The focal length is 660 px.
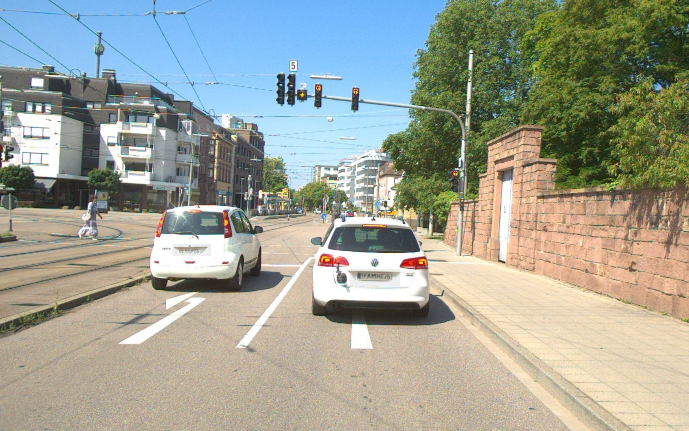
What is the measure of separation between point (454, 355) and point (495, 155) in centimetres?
1568

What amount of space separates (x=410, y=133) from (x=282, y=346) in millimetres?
30131

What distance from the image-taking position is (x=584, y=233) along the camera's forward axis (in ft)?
44.3

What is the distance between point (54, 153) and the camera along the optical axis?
75.3 metres

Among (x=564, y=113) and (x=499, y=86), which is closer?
(x=564, y=113)

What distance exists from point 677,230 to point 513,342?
3.93 metres

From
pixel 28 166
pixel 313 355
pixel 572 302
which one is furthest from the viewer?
pixel 28 166

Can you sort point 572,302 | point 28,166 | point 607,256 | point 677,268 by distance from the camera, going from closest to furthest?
point 677,268 → point 572,302 → point 607,256 → point 28,166

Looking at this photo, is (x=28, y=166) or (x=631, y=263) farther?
(x=28, y=166)

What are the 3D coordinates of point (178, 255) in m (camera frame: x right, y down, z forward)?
(-3.12, 0.72, 12.47)

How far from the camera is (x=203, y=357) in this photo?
6.88 meters

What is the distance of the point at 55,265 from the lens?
15.4 metres

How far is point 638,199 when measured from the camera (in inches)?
432

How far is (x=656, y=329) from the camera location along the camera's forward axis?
8355 millimetres

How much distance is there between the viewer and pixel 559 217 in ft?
49.3

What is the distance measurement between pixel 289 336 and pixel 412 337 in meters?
1.57

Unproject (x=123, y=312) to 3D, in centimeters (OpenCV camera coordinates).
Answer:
(-328, 137, 987)

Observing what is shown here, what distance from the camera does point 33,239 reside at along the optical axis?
23.7 metres

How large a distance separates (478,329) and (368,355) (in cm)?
224

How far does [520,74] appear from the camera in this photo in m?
35.5

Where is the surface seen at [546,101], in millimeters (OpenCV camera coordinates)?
(7533, -4074, 24243)

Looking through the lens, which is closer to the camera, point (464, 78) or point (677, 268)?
point (677, 268)

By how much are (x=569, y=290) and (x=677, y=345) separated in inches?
208
